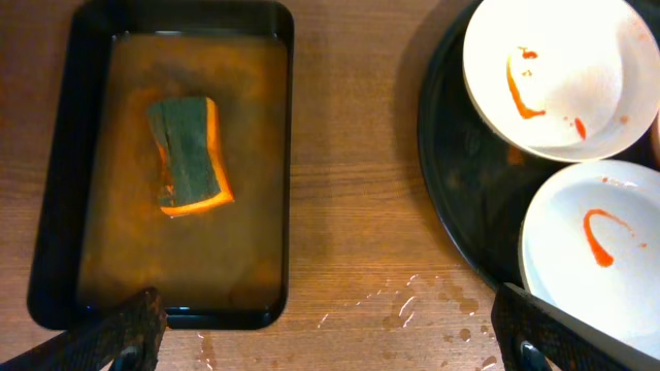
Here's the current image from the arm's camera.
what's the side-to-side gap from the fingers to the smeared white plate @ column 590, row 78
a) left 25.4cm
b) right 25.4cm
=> b
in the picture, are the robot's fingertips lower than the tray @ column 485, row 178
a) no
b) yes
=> b
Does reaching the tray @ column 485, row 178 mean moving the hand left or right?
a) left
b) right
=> b
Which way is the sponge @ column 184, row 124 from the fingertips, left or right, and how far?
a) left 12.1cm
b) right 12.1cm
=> a
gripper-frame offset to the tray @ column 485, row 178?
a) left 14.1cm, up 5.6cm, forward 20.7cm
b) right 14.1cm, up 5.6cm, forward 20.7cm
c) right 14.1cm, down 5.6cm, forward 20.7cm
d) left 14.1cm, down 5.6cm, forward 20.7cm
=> c
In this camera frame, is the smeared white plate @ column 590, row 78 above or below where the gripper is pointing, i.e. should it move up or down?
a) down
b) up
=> b
